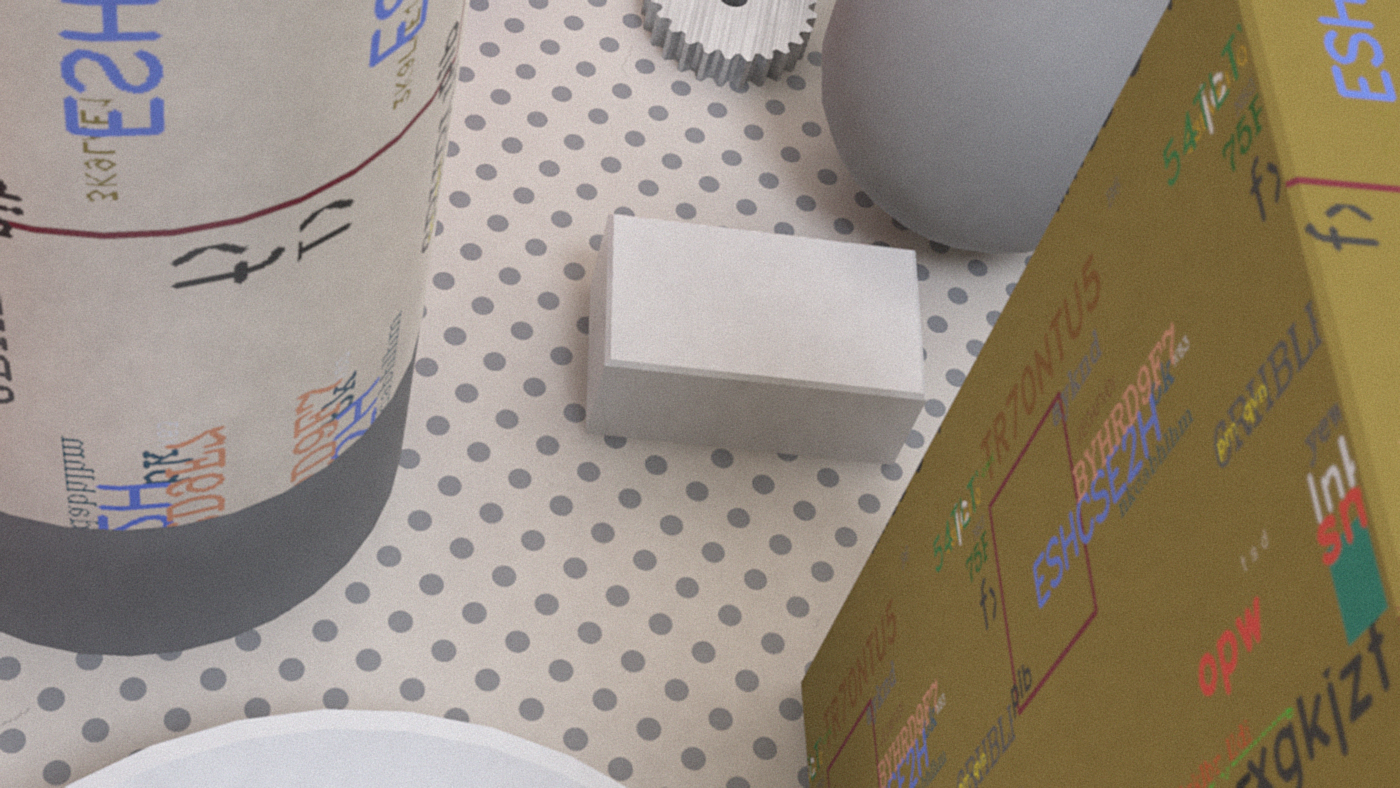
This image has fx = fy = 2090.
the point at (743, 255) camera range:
36.2 cm
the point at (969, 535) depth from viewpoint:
26.4 cm
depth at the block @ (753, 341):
35.2 cm
